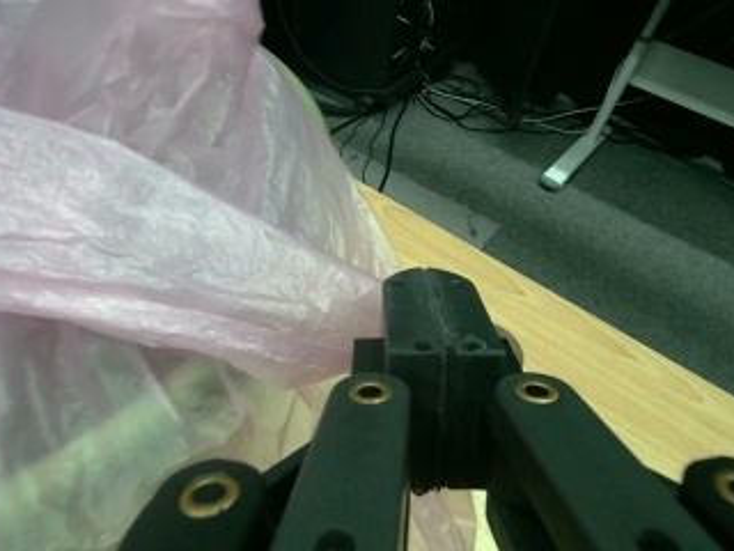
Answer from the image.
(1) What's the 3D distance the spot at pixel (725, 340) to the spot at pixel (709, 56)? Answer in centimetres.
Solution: Somewhere around 94.0 centimetres.
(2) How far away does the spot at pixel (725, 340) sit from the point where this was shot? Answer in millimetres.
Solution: About 1248 millimetres.
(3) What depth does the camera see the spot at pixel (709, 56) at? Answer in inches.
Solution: It's roughly 61.1 inches from the lens.
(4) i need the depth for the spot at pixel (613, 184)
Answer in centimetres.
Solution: It's about 163.6 centimetres away.
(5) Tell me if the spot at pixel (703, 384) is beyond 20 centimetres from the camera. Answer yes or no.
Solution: Yes
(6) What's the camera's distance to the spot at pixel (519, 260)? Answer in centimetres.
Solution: Roughly 135.4 centimetres from the viewpoint.
